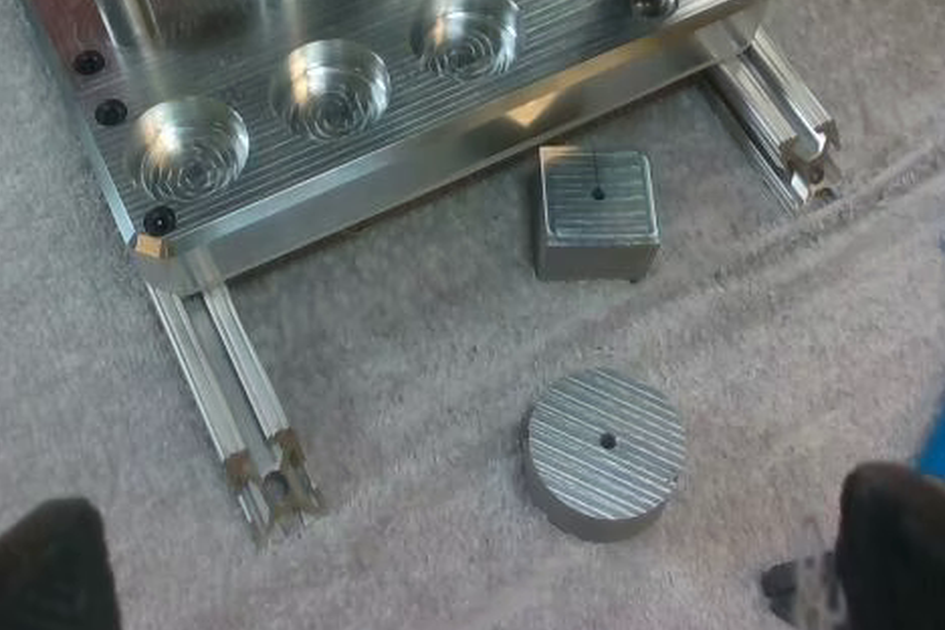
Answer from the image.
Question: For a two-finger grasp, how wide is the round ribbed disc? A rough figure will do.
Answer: 5 centimeters

